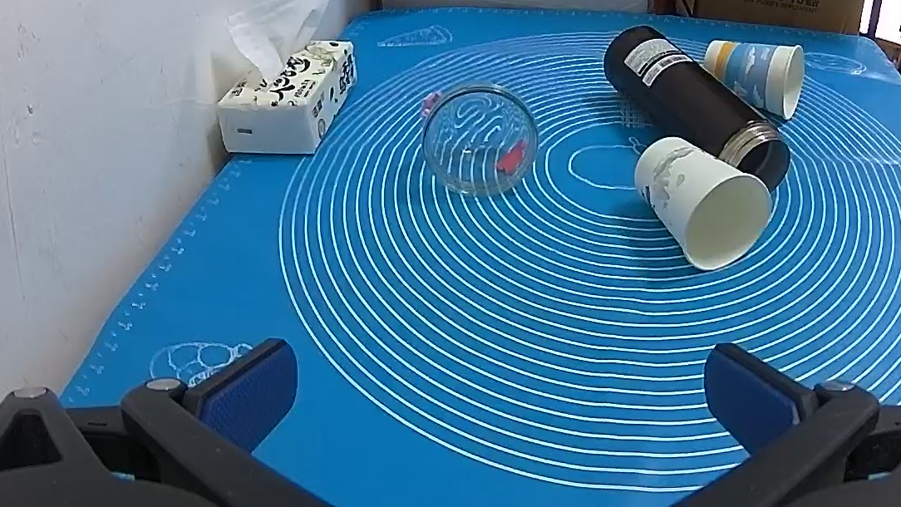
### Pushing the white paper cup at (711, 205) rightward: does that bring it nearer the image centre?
no

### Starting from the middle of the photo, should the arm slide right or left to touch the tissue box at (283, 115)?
left

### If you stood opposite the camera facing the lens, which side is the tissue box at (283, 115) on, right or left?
right

